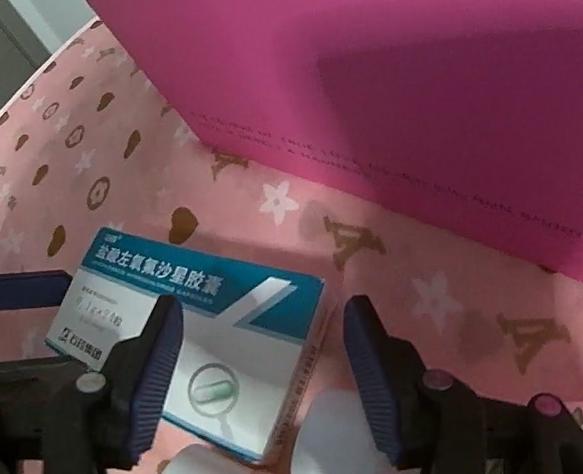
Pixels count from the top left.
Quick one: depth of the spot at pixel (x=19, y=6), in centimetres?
92.9 centimetres
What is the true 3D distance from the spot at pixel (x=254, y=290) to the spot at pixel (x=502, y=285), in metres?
0.088 metres
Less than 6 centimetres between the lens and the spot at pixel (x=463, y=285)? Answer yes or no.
no
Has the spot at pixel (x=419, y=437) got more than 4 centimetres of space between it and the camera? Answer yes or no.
yes
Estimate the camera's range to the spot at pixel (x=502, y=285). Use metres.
0.126 metres
